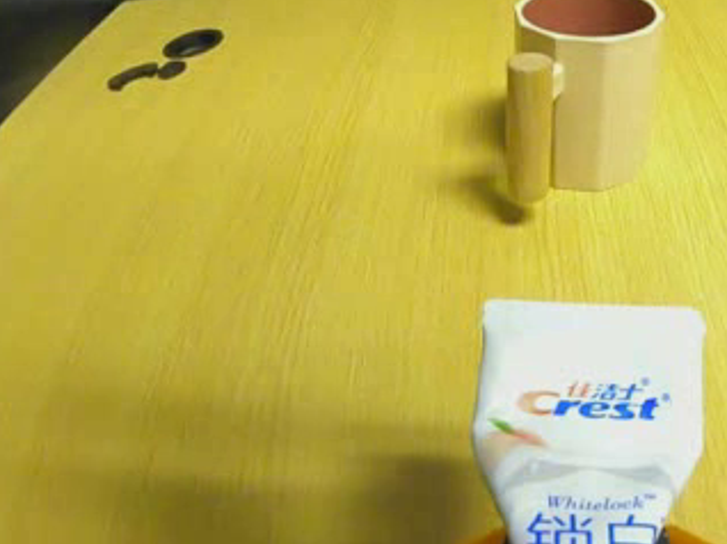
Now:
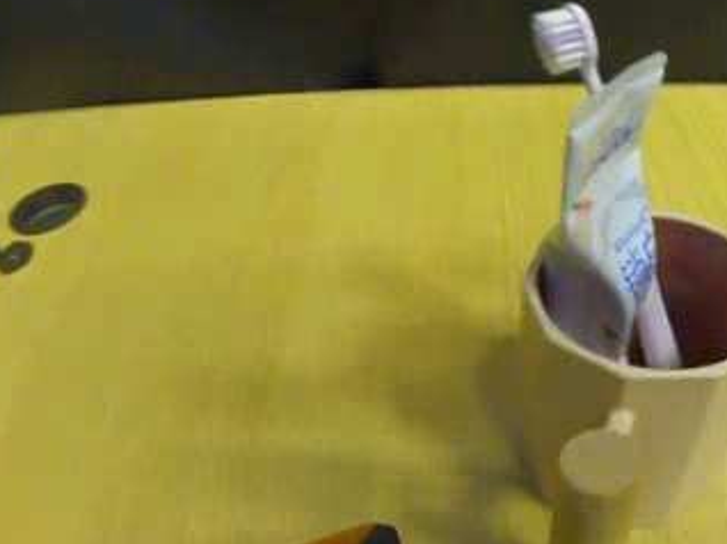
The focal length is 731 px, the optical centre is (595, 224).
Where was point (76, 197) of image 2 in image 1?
[214, 38]
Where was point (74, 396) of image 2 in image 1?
[223, 135]
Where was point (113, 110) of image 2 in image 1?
out of view
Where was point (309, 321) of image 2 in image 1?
[388, 90]
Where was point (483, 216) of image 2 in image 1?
[507, 38]
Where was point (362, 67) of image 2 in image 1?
out of view
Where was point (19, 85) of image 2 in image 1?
out of view
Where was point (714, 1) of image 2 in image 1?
out of view
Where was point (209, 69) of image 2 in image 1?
out of view
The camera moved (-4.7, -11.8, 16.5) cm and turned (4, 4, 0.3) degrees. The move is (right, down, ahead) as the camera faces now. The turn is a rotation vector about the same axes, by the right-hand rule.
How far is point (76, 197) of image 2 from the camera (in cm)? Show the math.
Same point in image 1: (214, 38)
Lens distortion: too large to triangulate
Depth ≈ 35.0 cm
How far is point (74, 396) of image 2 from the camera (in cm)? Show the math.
Same point in image 1: (223, 135)
Lens distortion: too large to triangulate
Depth ≈ 24.6 cm
